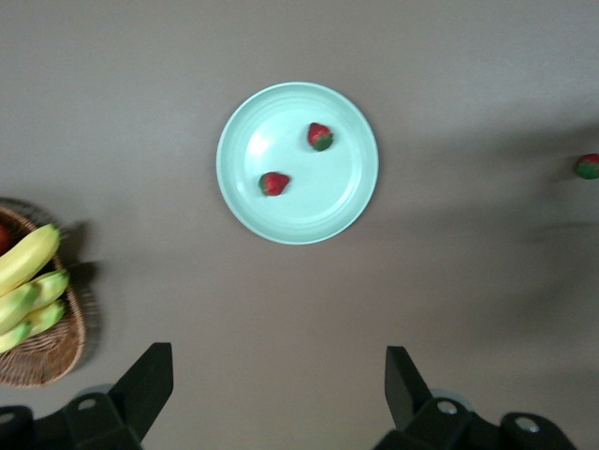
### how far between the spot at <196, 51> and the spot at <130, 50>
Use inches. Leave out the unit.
3.2

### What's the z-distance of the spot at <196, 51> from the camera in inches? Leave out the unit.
17.5

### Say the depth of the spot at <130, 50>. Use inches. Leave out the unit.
17.5

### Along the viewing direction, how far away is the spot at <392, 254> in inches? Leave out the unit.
19.7

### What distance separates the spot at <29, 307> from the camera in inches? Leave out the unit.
17.4

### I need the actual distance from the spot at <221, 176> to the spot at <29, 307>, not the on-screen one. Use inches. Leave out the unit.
11.2

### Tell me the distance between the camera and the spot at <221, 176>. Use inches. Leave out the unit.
18.0

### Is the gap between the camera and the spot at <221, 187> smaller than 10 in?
No

